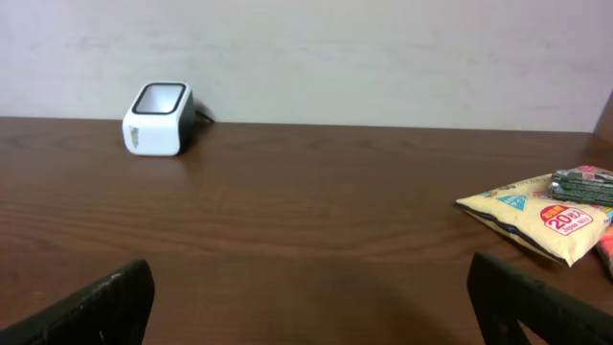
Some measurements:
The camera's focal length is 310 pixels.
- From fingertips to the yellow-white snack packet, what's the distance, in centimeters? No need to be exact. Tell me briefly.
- I estimate 31 centimeters.
